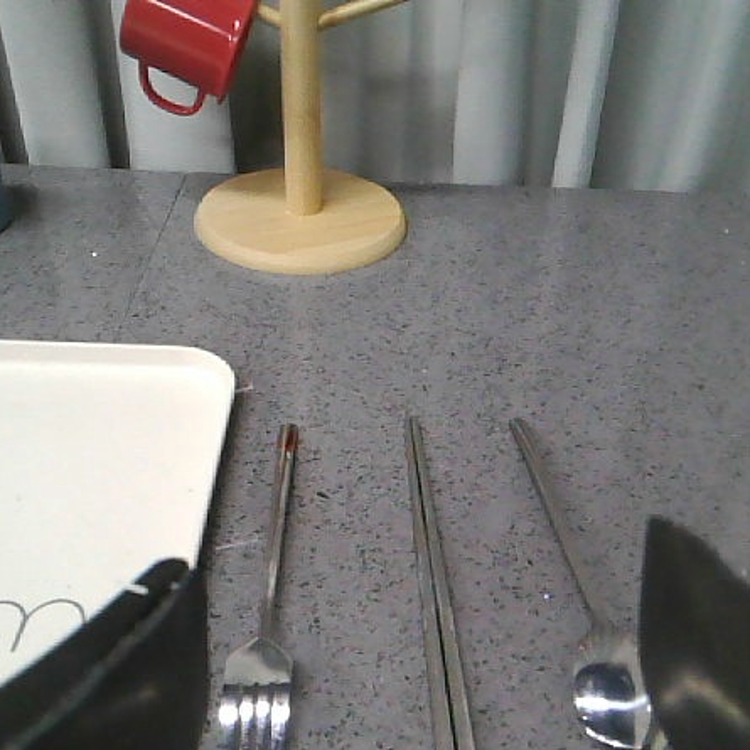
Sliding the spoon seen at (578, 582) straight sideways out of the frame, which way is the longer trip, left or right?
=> Left
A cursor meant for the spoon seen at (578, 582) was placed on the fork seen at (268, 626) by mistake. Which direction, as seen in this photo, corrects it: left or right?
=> Right
